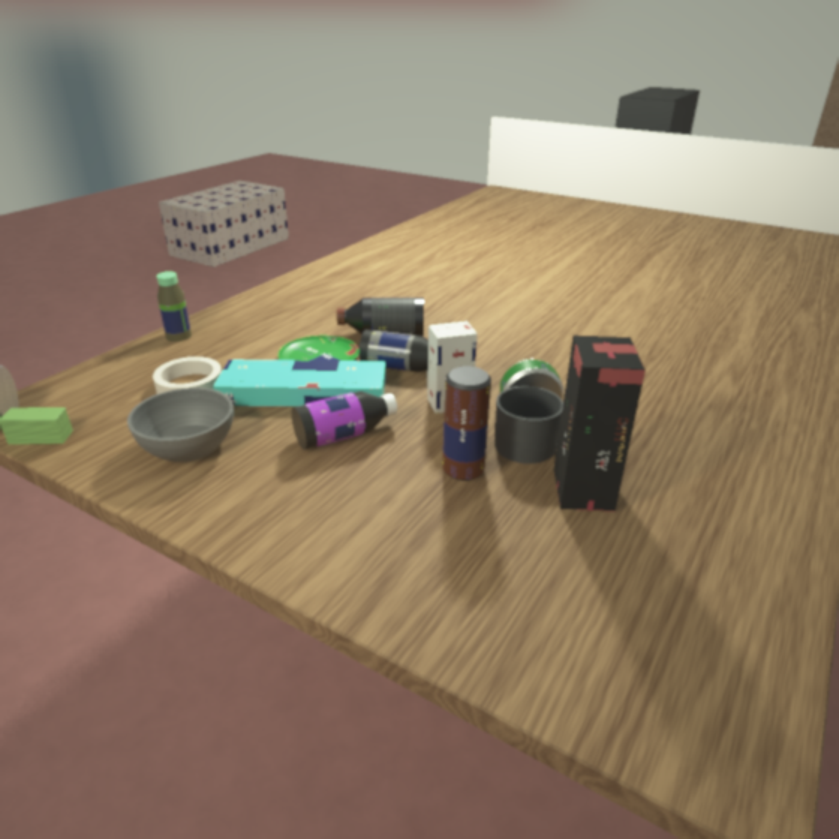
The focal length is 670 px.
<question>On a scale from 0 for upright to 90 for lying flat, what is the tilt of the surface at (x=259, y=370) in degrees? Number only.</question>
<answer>90</answer>
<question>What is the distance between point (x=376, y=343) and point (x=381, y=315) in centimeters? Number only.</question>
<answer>10.8</answer>
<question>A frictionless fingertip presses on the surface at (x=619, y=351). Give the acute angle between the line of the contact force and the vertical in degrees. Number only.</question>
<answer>0</answer>
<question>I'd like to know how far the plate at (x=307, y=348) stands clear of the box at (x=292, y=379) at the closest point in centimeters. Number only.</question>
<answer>0.8</answer>
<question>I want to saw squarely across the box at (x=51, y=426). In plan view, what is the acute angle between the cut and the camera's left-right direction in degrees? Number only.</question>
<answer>88</answer>
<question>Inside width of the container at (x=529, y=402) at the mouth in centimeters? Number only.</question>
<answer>7.9</answer>
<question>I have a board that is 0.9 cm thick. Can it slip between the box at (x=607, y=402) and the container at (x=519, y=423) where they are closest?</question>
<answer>Yes.</answer>
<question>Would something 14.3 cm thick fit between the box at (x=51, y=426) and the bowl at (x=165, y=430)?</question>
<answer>No.</answer>
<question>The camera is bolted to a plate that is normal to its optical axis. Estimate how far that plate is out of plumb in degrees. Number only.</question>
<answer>32</answer>
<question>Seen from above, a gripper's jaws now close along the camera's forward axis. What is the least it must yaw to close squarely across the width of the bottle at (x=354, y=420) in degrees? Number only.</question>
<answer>28</answer>
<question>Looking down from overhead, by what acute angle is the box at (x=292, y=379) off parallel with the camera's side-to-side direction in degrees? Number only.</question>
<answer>1</answer>
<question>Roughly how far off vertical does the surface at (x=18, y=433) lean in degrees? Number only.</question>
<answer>0</answer>
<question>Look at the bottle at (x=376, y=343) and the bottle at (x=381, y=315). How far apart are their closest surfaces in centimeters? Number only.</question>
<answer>5.0</answer>
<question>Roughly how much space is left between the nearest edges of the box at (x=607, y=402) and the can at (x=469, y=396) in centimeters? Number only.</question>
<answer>8.6</answer>
